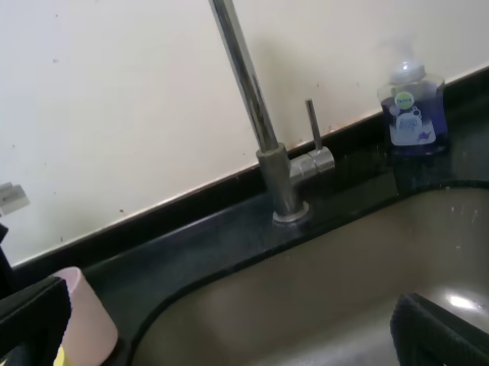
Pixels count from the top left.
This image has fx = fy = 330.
Q1. The blue soap bottle at (408, 107) is to the right of the end effector, true?
A1. Yes

Q2. I want to know the distance between the gripper fingertips and the faucet at (257, 112). Reply in plain English.
A2. Close to 26.3 centimetres.

Q3. Along the approach axis, how far is the blue soap bottle at (408, 107) ahead of the jaws? Reply in plain English.
A3. About 30.5 centimetres, forward only.

